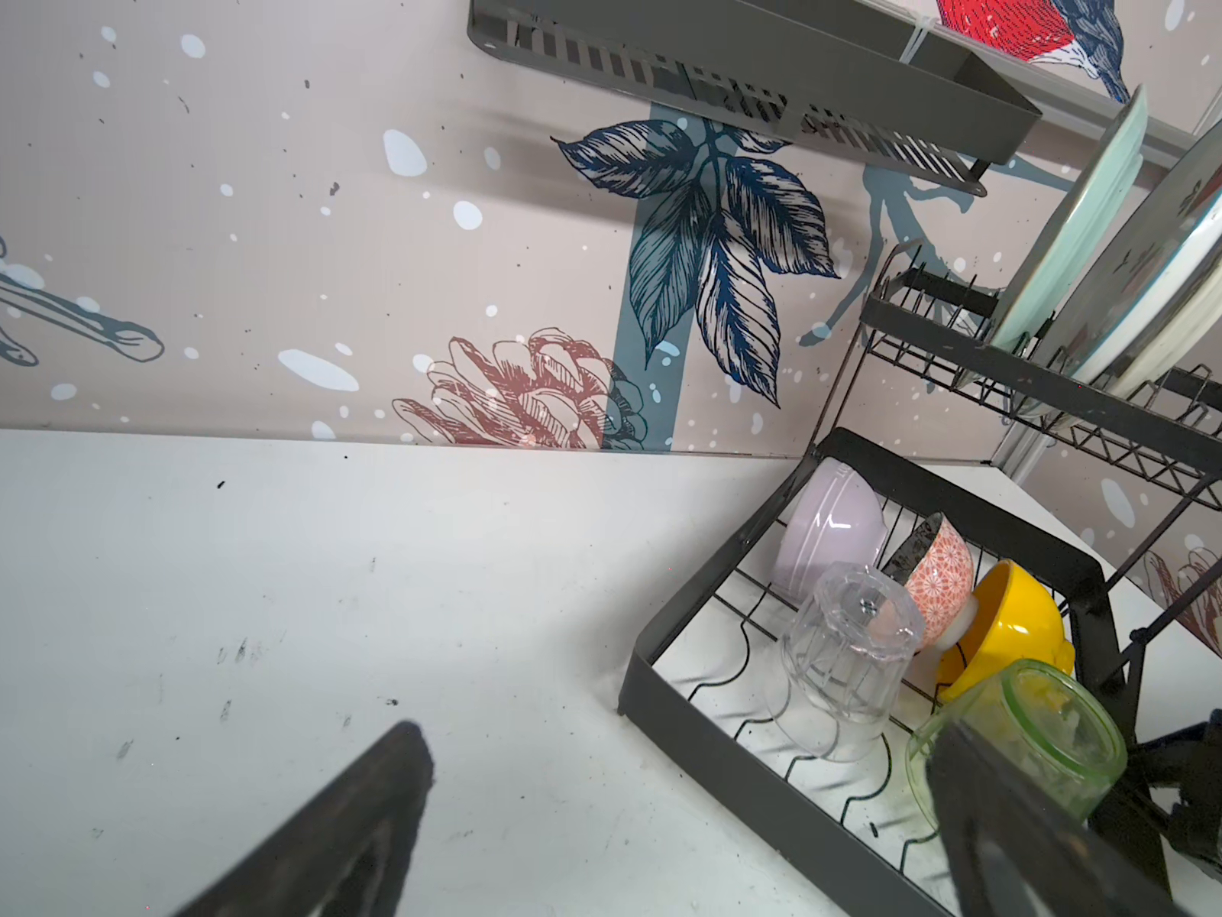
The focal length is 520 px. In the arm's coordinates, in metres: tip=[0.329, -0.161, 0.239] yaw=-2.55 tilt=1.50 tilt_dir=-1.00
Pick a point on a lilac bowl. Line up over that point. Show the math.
Lilac bowl: pixel (838, 529)
Going straight down, the gripper lands: below the picture
Error right in the picture ≈ 0.161 m
Error up in the picture ≈ 0.247 m
Picture right, in the arm's axes = (cos(yaw), sin(yaw)) = (cos(-2.55), sin(-2.55)) = (-0.830, -0.558)
Picture up, in the arm's axes = (-sin(yaw), cos(yaw)) = (0.558, -0.830)
Move = error right * picture right + error up * picture up = 0.161 * (-0.830, -0.558) + 0.247 * (0.558, -0.830) = (0.004, -0.295) m
New position = tip + move = (0.329, -0.161) + (0.004, -0.295) = (0.333, -0.456) m
Distance to move = sqrt(0.004^2 + (-0.295)^2) = 0.295 m
Lined up already (within 0.02 m)? 0.295 >= 0.02, so no
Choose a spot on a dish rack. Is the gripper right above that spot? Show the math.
Dish rack: pixel (833, 845)
Going straight down, the gripper lands: below the picture
Error right in the picture ≈ 0.132 m
Error up in the picture ≈ 0.076 m
Picture right, in the arm's axes = (cos(yaw), sin(yaw)) = (cos(-2.55), sin(-2.55)) = (-0.830, -0.558)
Picture up, in the arm's axes = (-sin(yaw), cos(yaw)) = (0.558, -0.830)
Move = error right * picture right + error up * picture up = 0.132 * (-0.830, -0.558) + 0.076 * (0.558, -0.830) = (-0.067, -0.137) m
New position = tip + move = (0.329, -0.161) + (-0.067, -0.137) = (0.262, -0.298) m
Distance to move = sqrt((-0.067)^2 + (-0.137)^2) = 0.153 m
Lined up (within 0.02 m)? 0.153 >= 0.02, so no
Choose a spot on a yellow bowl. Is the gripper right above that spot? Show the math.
Yellow bowl: pixel (1016, 628)
Going straight down, the gripper lands: below the picture
Error right in the picture ≈ 0.282 m
Error up in the picture ≈ 0.191 m
Picture right, in the arm's axes = (cos(yaw), sin(yaw)) = (cos(-2.55), sin(-2.55)) = (-0.830, -0.558)
Picture up, in the arm's axes = (-sin(yaw), cos(yaw)) = (0.558, -0.830)
Move = error right * picture right + error up * picture up = 0.282 * (-0.830, -0.558) + 0.191 * (0.558, -0.830) = (-0.127, -0.316) m
New position = tip + move = (0.329, -0.161) + (-0.127, -0.316) = (0.202, -0.477) m
Distance to move = sqrt((-0.127)^2 + (-0.316)^2) = 0.341 m
Lined up (within 0.02 m)? 0.341 >= 0.02, so no
